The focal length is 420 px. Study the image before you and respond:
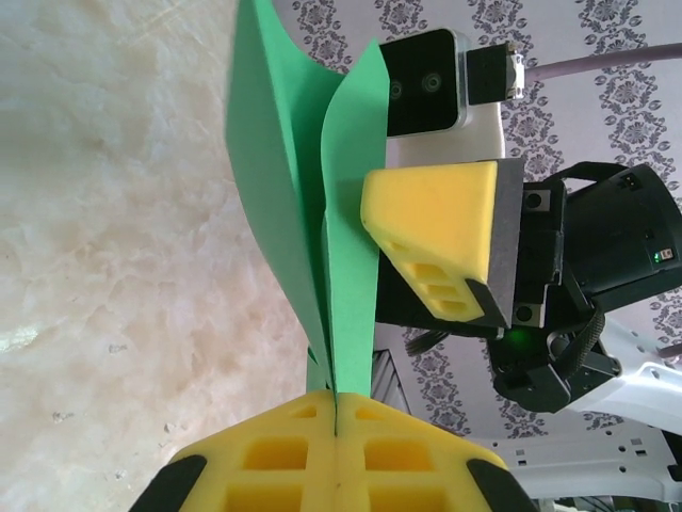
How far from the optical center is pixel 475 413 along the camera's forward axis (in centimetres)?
78.1

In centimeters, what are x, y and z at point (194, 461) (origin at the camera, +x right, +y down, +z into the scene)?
(-2.1, 3.0, 6.2)

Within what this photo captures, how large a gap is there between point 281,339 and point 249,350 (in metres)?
0.06

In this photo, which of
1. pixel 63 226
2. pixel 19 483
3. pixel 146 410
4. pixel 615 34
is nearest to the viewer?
pixel 19 483

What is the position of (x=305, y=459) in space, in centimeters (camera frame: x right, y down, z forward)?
(-0.5, 3.4, 7.0)

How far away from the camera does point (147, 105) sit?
14.63 inches

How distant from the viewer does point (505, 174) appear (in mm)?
103

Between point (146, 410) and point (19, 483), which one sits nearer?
point (19, 483)

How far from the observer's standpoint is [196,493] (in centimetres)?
5.5

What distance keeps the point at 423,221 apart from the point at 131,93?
35.5cm

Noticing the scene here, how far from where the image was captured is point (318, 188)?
9.3cm

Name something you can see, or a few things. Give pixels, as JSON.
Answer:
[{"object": "paper", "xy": [279, 160]}]

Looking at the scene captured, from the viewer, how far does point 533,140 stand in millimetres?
672

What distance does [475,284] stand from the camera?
9.6 centimetres

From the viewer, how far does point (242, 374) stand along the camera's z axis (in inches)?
15.50

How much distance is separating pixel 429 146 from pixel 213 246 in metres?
0.29

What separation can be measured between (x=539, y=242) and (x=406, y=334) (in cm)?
65.6
